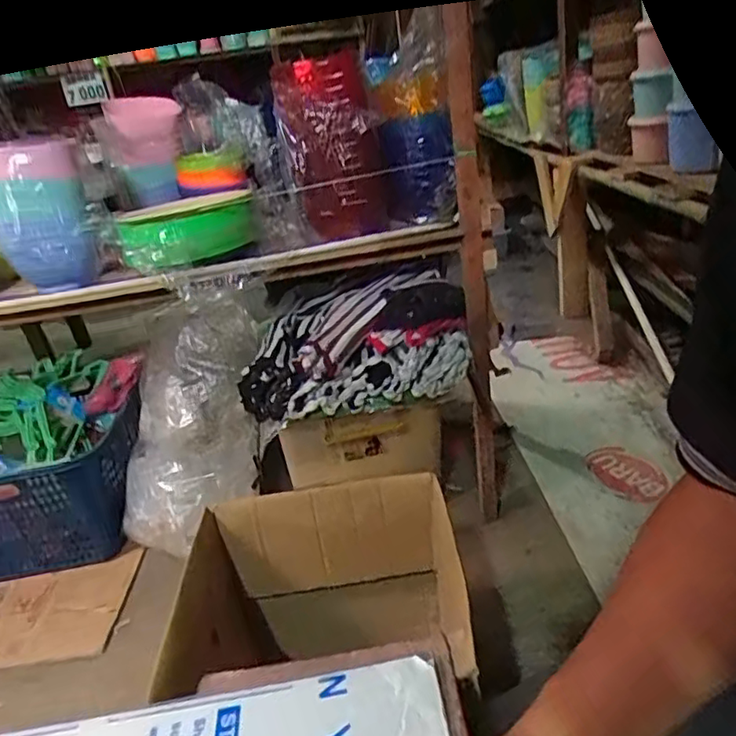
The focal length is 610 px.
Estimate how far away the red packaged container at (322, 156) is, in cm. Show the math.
Opposite edges: (311, 58), (352, 237)
Physical size ≈ 32.4 cm
Size in pixels = √((352 − 311)² + (237 − 58)²) = 184 px
Distance = focal length × physical size / size in pixels = 610 × 32.4 / 184 = 107.4 cm
